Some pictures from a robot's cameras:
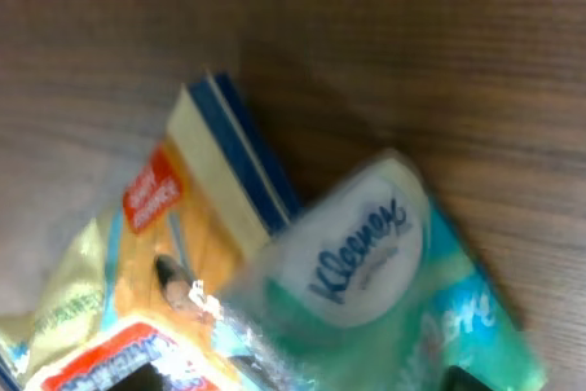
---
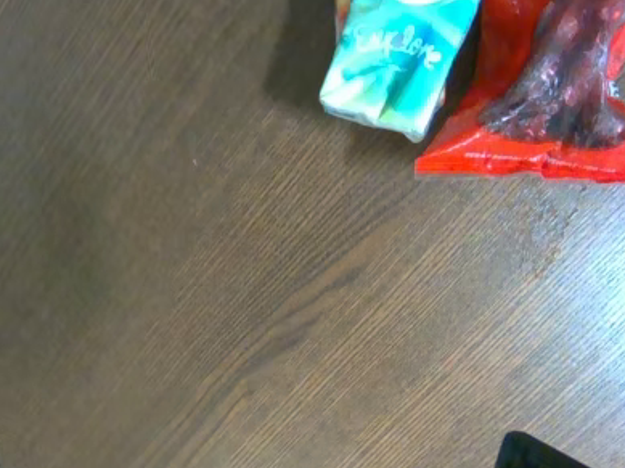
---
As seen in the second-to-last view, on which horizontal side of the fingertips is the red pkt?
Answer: left
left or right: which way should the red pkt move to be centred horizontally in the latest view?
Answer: left
